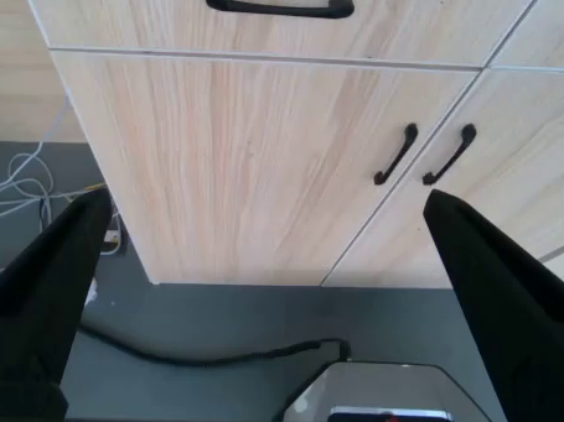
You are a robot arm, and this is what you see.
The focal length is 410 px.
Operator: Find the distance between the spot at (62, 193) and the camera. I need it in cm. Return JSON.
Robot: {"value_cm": 101.1}
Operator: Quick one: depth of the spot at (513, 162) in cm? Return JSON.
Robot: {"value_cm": 57.4}
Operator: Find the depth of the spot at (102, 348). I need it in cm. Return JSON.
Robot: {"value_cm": 86.5}
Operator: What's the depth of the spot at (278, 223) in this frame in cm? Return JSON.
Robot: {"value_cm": 68.9}
